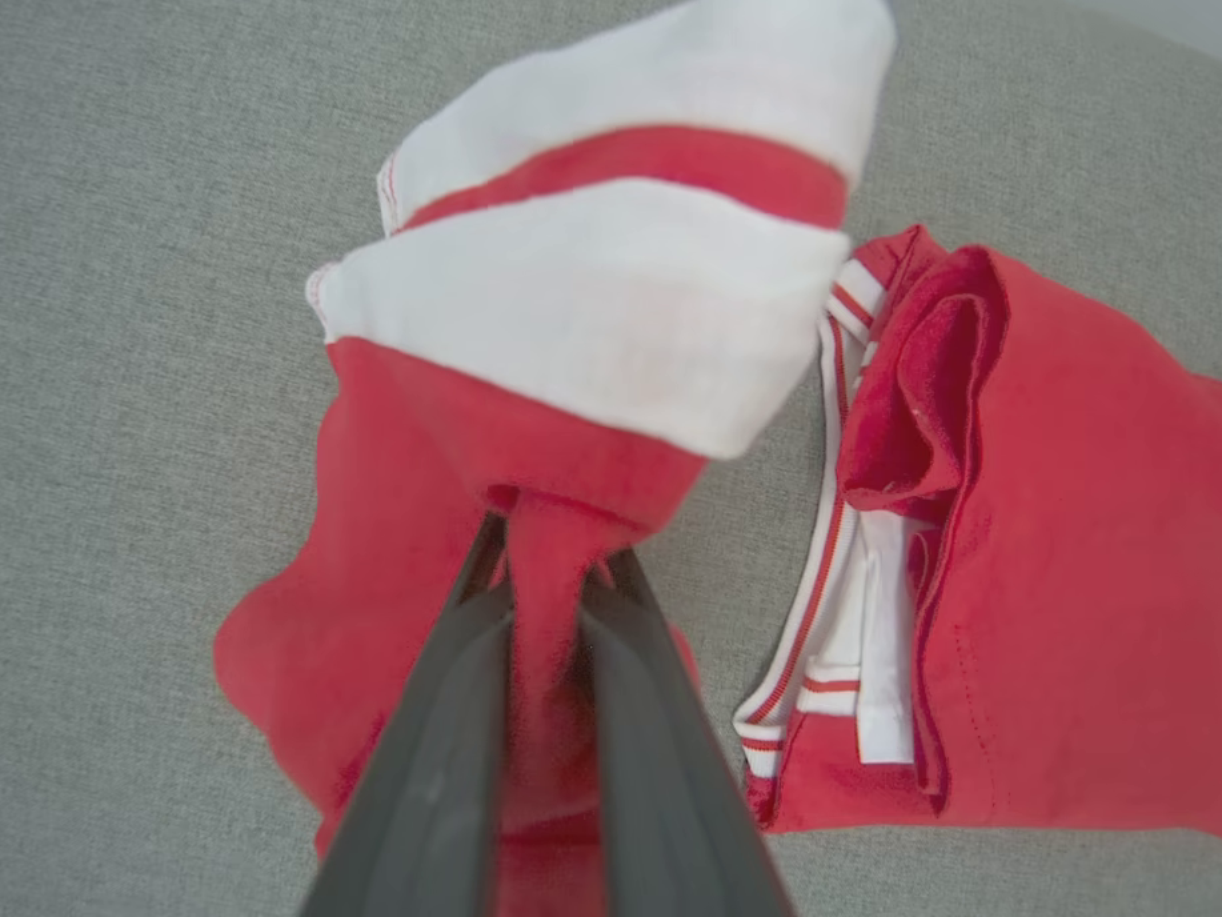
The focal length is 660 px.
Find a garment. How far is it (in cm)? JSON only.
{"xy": [1126, 552], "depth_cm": 19.5}
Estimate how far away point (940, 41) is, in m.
0.25
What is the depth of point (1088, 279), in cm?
23.8
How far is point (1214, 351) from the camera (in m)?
0.24
